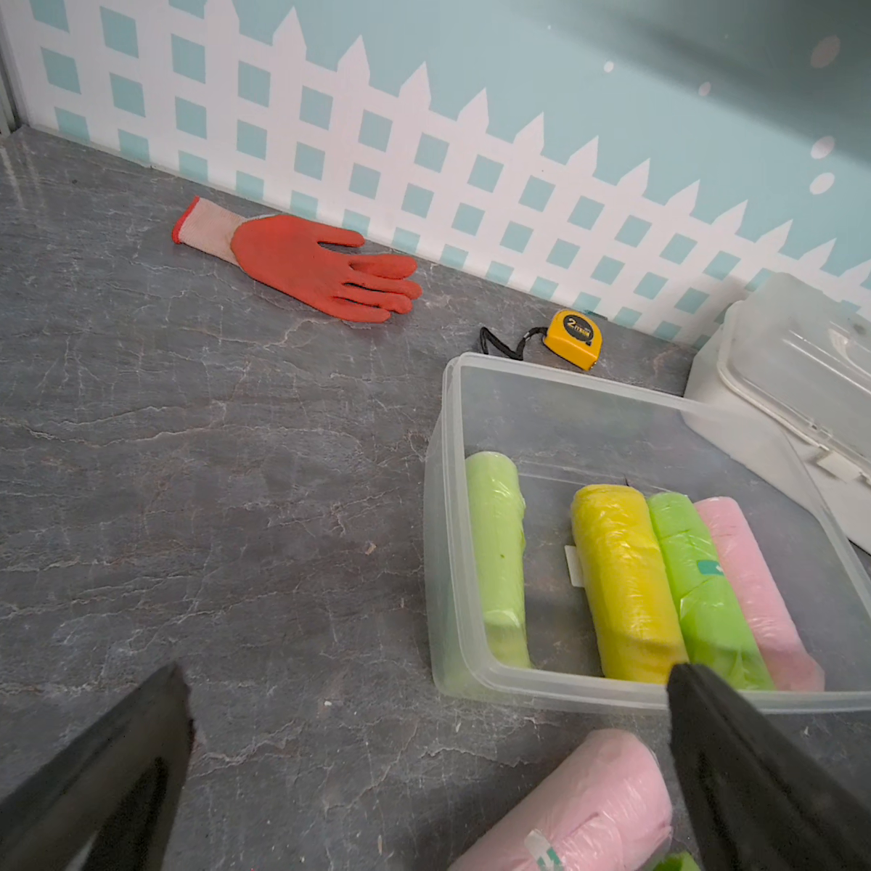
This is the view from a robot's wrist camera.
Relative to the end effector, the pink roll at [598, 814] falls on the right.
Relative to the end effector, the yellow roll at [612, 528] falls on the right.
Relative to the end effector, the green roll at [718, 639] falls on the right.
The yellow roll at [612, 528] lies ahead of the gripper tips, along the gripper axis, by 21.0 cm.
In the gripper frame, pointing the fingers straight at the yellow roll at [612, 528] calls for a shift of 13.2 cm right and 12.7 cm down.
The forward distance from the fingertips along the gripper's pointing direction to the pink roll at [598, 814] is 6.9 cm.
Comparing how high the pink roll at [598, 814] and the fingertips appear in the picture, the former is lower.
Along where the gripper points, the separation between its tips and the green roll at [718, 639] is 16.1 cm.
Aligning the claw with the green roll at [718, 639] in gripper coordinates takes 19.3 cm right and 17.3 cm down.
